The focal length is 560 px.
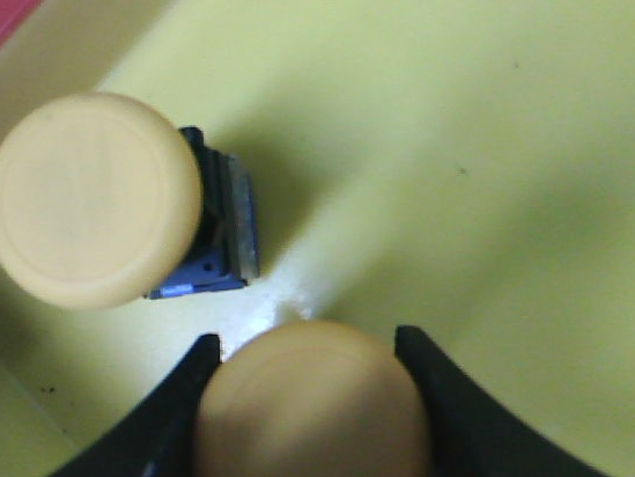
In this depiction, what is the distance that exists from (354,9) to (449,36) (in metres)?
0.029

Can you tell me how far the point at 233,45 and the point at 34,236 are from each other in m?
0.099

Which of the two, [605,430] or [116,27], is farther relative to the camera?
[116,27]

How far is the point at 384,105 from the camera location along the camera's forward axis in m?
0.165

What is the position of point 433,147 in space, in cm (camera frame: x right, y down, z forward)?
(3.3, -2.6, 16.2)

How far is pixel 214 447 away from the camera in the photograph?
8.3cm

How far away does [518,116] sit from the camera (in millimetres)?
160

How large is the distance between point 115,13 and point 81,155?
0.315ft

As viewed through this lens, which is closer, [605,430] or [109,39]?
[605,430]

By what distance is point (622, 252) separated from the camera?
15.4 cm

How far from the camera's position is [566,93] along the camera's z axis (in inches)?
6.26

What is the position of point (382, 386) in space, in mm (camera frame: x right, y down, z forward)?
(10, 22, 87)

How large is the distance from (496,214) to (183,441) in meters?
0.110

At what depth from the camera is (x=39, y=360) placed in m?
0.170

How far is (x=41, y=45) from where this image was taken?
161 millimetres

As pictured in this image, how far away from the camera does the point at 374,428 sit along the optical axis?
8.4 cm

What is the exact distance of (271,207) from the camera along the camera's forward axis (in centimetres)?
16.6

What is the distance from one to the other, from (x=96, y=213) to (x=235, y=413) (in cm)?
4.0

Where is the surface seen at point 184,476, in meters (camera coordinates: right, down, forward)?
(-0.018, 0.032, 0.079)

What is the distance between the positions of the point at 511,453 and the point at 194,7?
0.154 m
